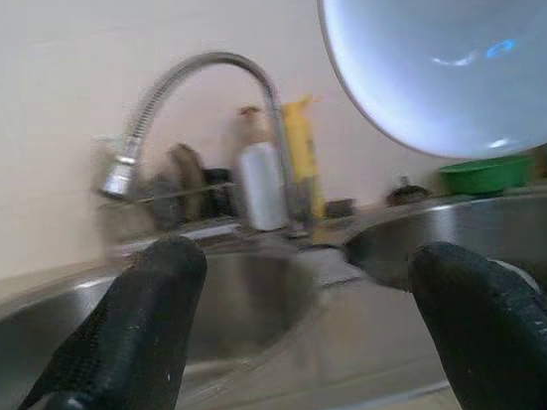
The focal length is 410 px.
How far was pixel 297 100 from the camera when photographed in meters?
0.638

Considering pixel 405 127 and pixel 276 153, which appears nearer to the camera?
pixel 405 127

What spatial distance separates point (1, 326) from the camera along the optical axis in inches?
16.88

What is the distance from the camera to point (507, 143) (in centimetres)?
13.1

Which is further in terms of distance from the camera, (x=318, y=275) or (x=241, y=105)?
(x=241, y=105)

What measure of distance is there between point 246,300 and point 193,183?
178 mm

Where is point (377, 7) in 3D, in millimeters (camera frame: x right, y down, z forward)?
(39, -73, 149)

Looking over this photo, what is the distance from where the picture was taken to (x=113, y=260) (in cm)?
57.7

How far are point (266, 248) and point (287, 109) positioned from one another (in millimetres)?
223

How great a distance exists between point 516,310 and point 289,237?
0.489m

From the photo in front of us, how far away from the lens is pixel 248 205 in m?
0.599

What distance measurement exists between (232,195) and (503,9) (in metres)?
0.470

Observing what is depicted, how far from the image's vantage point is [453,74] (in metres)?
0.150

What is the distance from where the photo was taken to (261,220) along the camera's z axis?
597mm

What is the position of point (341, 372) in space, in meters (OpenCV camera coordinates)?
(0.036, 0.087, 0.206)

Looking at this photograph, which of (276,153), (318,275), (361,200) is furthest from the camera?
(361,200)

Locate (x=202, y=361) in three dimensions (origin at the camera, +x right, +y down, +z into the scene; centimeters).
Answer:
(-9.5, 20.8, 53.2)

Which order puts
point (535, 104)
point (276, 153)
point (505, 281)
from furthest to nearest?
point (276, 153), point (535, 104), point (505, 281)

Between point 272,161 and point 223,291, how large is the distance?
19.4cm

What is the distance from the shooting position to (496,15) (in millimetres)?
147

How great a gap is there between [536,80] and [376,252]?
1.407 feet

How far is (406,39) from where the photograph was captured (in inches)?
6.02

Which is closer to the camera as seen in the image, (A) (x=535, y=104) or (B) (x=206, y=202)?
(A) (x=535, y=104)
